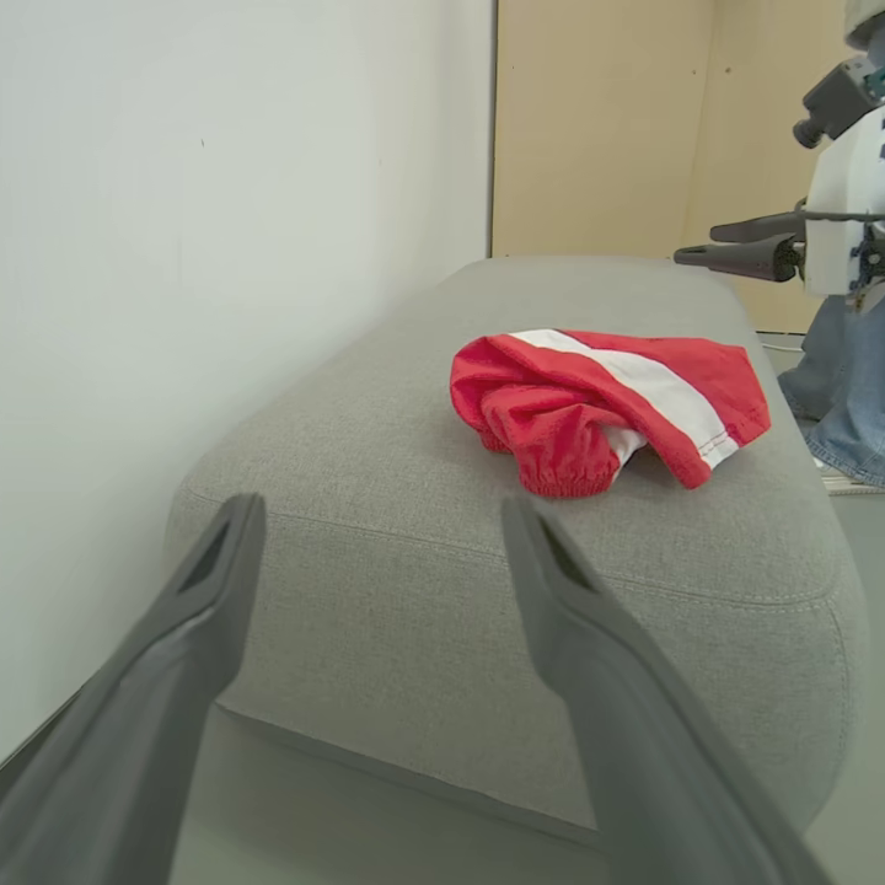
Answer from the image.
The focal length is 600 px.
Judging from the image, the clothing at column 568, row 397 is about 9.7 in long.
The z-distance from the camera to the clothing at column 568, row 397 is 17.5 in.
